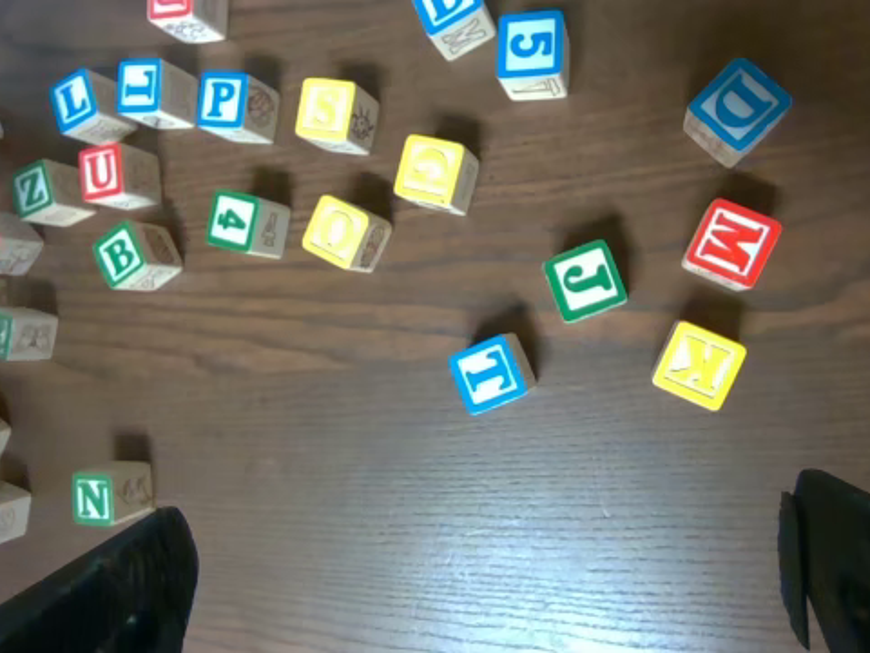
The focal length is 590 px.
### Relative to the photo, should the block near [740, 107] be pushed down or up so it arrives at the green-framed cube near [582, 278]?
down

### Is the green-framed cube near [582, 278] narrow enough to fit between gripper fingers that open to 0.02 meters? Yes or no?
no

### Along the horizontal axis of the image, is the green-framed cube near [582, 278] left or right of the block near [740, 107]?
left

